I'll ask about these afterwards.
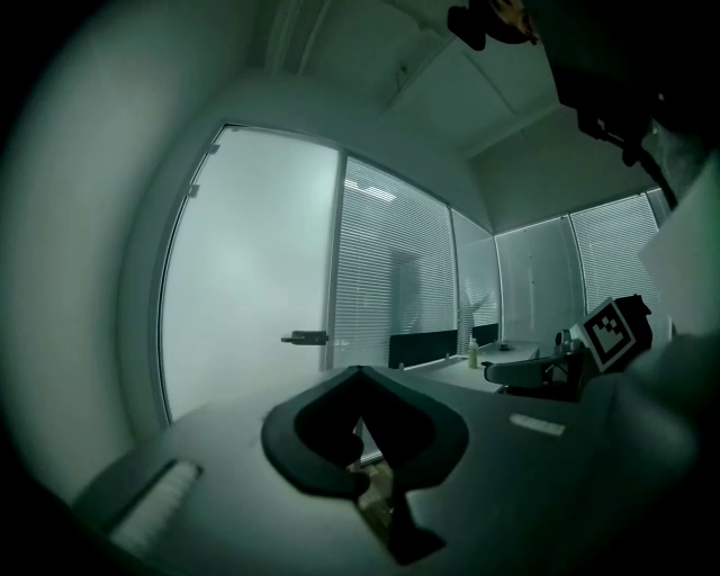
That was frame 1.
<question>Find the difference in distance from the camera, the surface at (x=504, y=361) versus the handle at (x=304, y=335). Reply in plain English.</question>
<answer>The range offset of the surface at (x=504, y=361) beyond the handle at (x=304, y=335) is 21.8 centimetres.</answer>
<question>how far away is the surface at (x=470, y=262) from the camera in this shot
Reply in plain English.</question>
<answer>The camera sees the surface at (x=470, y=262) at a depth of 166.4 centimetres.</answer>
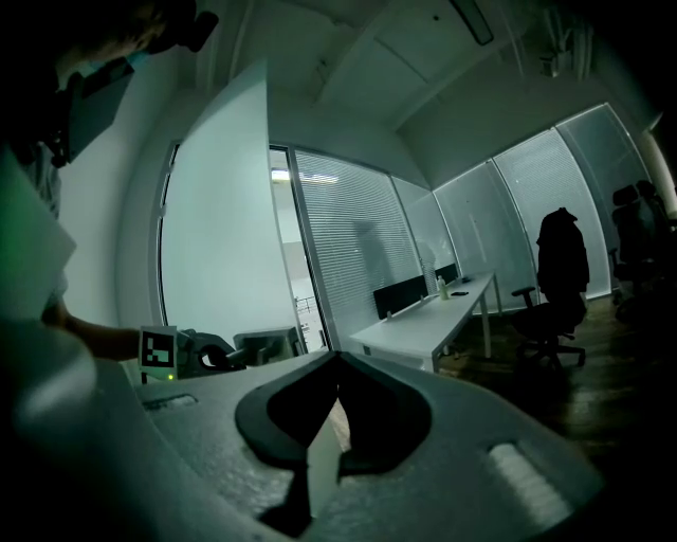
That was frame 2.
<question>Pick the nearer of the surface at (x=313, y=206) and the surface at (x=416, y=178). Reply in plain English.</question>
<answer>Of the surface at (x=313, y=206) and the surface at (x=416, y=178), the one in front from the camera's view is the surface at (x=313, y=206).</answer>
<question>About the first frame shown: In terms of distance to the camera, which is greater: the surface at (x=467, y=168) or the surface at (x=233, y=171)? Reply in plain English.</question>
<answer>Between the surface at (x=467, y=168) and the surface at (x=233, y=171), the greater distance from the camera belongs to the surface at (x=467, y=168).</answer>
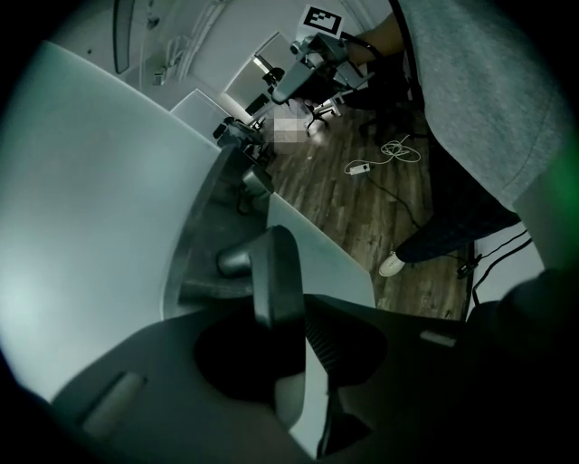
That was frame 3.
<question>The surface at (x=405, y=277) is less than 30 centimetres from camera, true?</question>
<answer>no</answer>
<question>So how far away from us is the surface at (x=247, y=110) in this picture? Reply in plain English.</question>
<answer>The scene depth at the surface at (x=247, y=110) is 255.1 centimetres.</answer>
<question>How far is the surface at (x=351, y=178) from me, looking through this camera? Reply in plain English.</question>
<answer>The distance between the camera and the surface at (x=351, y=178) comes out to 122.1 centimetres.</answer>
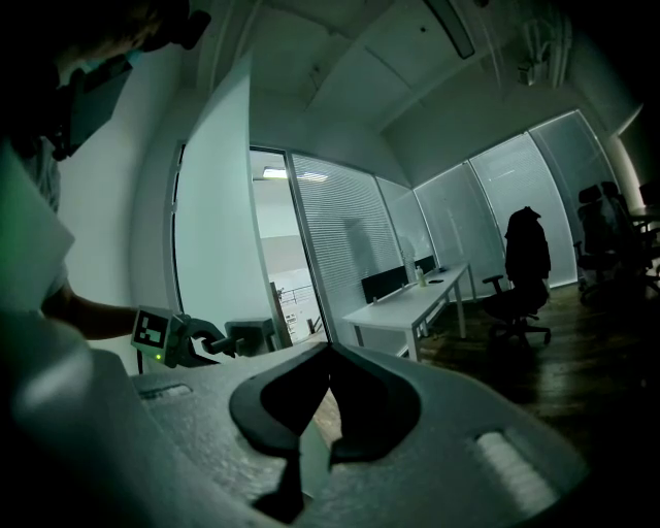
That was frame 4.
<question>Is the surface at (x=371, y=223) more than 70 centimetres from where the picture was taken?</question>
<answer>yes</answer>
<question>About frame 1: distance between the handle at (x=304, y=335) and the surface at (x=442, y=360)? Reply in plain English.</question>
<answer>Taking depth into account, the handle at (x=304, y=335) and the surface at (x=442, y=360) are 109.1 centimetres apart.</answer>
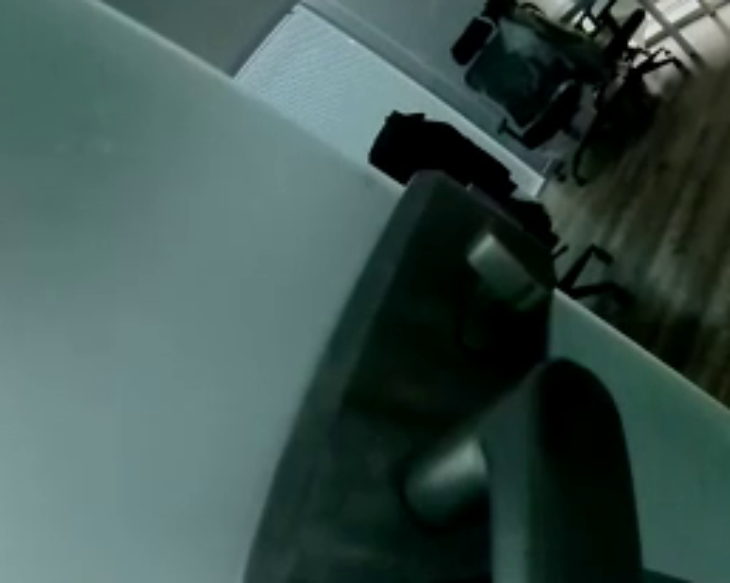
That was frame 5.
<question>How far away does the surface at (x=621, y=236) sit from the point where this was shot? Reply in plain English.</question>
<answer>The surface at (x=621, y=236) lies at roughly 178.8 centimetres from the camera.</answer>
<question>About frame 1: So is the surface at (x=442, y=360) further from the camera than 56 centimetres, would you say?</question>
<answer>yes</answer>
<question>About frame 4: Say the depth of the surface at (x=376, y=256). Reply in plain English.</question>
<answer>The distance from the camera to the surface at (x=376, y=256) is 158.9 centimetres.</answer>
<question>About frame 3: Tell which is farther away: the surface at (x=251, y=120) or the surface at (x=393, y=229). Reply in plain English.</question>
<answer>Ranking the surface at (x=251, y=120) and the surface at (x=393, y=229) by depth, the farther comes out as the surface at (x=251, y=120).</answer>
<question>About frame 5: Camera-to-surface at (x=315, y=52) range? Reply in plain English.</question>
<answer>The distance from the camera to the surface at (x=315, y=52) is 295.0 centimetres.</answer>
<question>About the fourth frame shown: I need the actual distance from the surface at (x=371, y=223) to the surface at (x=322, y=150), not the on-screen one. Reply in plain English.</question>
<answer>distance from the surface at (x=371, y=223) to the surface at (x=322, y=150) is roughly 99.2 centimetres</answer>
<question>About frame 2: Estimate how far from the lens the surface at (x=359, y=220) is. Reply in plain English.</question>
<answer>The range from the camera to the surface at (x=359, y=220) is 132.3 centimetres.</answer>
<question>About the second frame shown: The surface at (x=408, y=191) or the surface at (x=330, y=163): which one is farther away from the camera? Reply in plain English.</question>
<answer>Comparing the surface at (x=408, y=191) with the surface at (x=330, y=163), the object at greater depth is the surface at (x=408, y=191).</answer>
